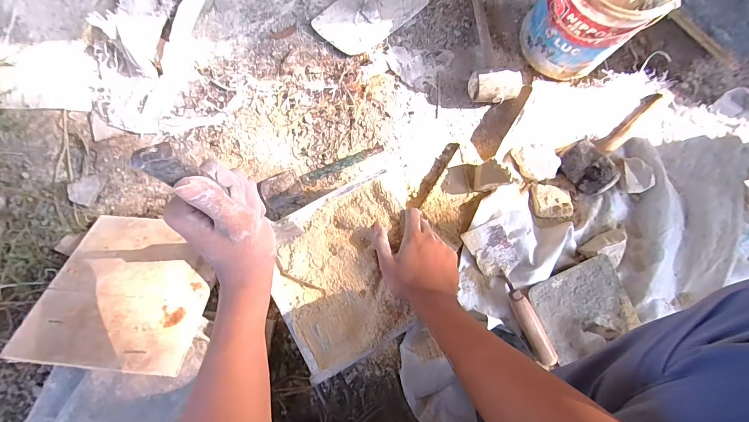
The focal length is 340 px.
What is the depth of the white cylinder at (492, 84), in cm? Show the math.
Endpoints: (467, 86), (523, 85)
Real size ~ 11.1 cm
Size in pixels = sqrt((523 - 467)**2 + (86 - 85)**2) = 56 px
Depth = focal length * real size / size in pixels = 340 * 11.1 / 56 = 67.4 cm
